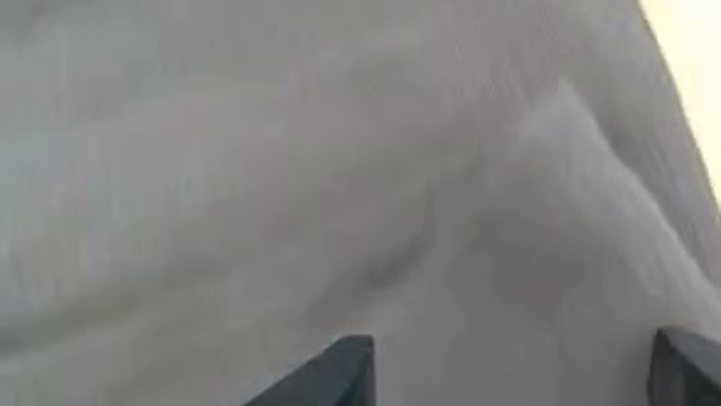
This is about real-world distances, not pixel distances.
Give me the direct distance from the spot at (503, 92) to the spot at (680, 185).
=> 0.038m
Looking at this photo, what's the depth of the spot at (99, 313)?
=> 0.158m
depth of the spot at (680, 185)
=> 0.143m
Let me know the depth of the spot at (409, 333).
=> 0.142m
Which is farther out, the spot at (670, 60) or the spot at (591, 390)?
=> the spot at (670, 60)
